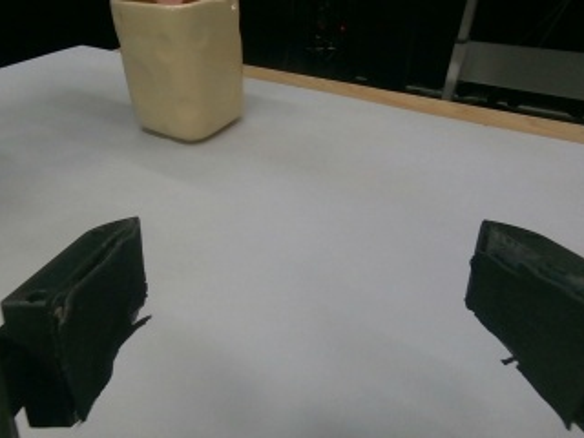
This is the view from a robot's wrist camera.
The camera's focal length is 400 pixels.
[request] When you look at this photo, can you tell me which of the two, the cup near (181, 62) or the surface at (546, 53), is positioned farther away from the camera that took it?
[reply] surface at (546, 53)
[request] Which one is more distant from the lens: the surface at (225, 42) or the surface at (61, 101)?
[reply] surface at (61, 101)
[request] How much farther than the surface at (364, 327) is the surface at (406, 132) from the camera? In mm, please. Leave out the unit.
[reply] 172
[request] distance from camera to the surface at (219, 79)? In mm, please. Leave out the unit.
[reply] 328
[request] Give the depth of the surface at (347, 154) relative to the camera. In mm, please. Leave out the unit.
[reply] 333
